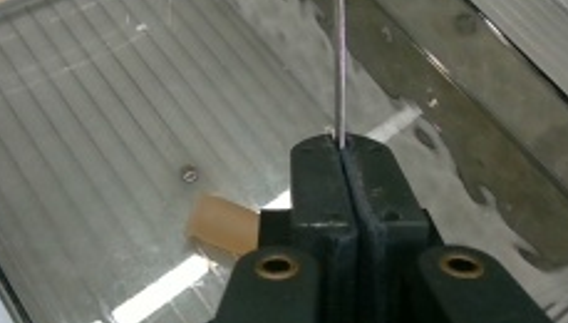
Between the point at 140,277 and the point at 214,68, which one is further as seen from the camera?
the point at 214,68

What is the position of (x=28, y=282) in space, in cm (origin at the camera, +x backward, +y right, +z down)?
(-20.2, -9.5, 4.5)

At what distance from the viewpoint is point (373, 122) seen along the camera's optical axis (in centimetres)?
23.7

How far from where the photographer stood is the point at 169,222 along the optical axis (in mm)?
223

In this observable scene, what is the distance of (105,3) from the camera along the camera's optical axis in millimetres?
269

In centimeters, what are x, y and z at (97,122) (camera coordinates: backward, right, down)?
(-23.8, -8.2, -1.7)

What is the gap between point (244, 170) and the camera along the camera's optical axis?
24.0 centimetres

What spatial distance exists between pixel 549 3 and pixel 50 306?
32.6 centimetres

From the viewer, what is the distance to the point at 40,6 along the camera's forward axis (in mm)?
262

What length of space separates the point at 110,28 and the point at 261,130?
9.1 centimetres

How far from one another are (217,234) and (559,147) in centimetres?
13.6

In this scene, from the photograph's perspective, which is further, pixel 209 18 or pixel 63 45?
pixel 209 18

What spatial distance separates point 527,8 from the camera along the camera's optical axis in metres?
0.33

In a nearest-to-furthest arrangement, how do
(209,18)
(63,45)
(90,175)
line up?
(90,175) → (63,45) → (209,18)

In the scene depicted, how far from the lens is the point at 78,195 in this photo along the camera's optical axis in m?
0.22

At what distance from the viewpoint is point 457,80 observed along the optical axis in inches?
7.42

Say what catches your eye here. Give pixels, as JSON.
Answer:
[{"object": "thin metal utensil", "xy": [338, 26]}]

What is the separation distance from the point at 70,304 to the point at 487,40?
187 millimetres
